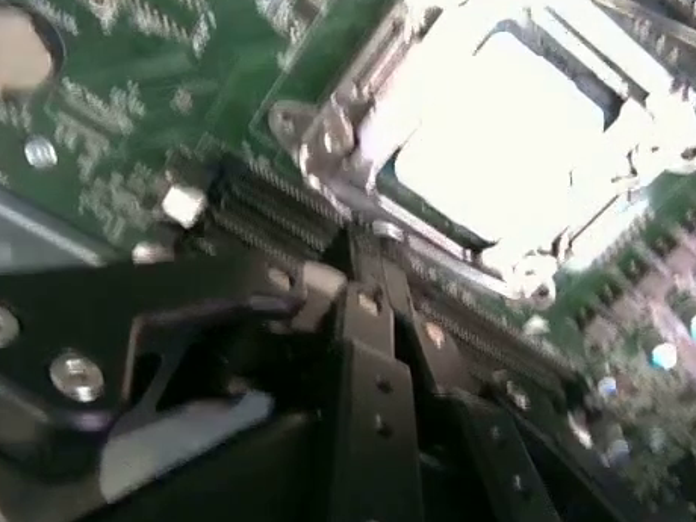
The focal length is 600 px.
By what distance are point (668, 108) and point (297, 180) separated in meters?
0.099

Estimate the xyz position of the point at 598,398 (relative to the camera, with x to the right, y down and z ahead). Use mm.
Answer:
(83, 46, 199)

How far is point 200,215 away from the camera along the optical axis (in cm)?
16.2

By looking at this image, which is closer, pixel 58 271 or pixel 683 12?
pixel 58 271

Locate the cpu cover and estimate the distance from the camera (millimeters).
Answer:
(348, 108), 155 millimeters

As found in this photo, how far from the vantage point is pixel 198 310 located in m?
0.092

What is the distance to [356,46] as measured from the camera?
15.2 cm

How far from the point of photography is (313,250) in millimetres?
179

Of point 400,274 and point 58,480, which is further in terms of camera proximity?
point 400,274

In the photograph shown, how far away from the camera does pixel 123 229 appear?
17.7cm

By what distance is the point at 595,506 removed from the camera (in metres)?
0.096

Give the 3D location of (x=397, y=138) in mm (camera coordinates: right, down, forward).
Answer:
(12, -31, 157)

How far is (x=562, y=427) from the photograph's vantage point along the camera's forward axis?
115 millimetres

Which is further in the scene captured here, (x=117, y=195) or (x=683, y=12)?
(x=117, y=195)

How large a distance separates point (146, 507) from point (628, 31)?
15.0 cm

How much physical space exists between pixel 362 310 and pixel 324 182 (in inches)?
2.35

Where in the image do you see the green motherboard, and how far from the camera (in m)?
(130, 58), 0.153 m

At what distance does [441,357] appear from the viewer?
0.117 metres

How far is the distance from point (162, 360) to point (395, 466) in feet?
0.130
